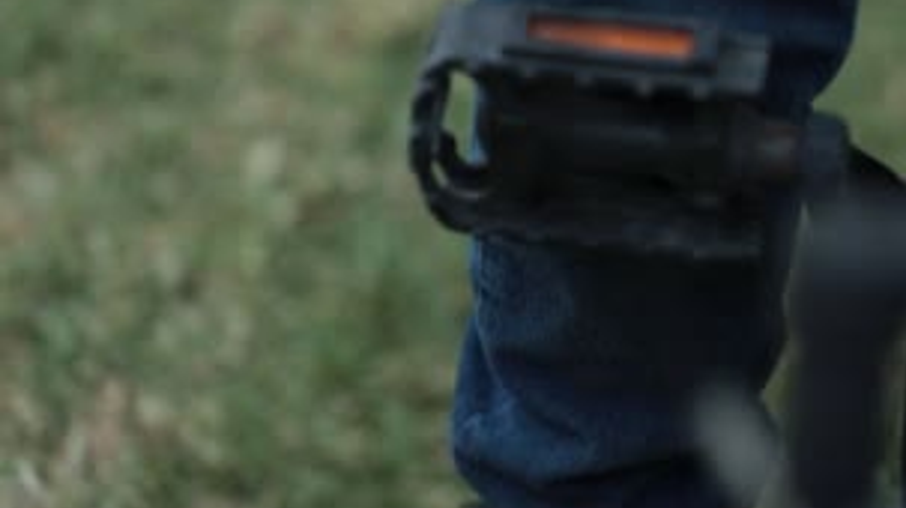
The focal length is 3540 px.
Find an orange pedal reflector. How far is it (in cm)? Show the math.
Location: (614, 37)
Opposite edges: (527, 28), (692, 46)
Apparent size = sqrt((692 - 527)**2 + (46 - 28)**2) = 166 px
Physical size ~ 4.4 cm
Distance from the camera = focal length * physical size / apparent size = 3540 * 4.4 / 166 = 93.8 cm
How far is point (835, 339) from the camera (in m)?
0.816
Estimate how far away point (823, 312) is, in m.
0.815
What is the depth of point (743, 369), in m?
1.132
